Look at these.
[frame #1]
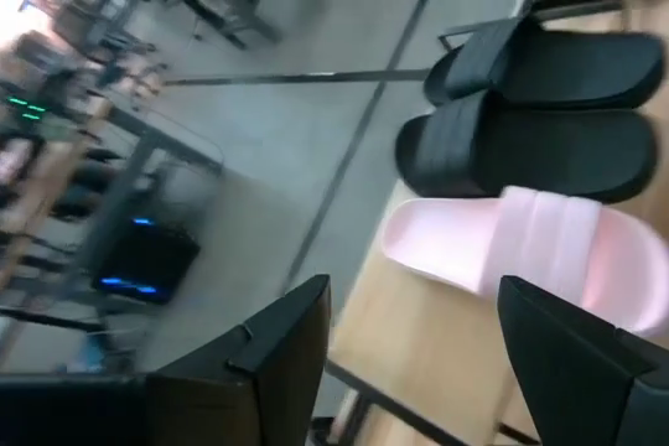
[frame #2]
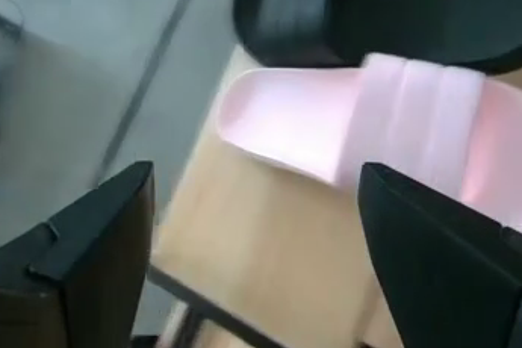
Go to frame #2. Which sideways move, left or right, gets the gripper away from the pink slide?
left

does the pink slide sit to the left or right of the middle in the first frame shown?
right

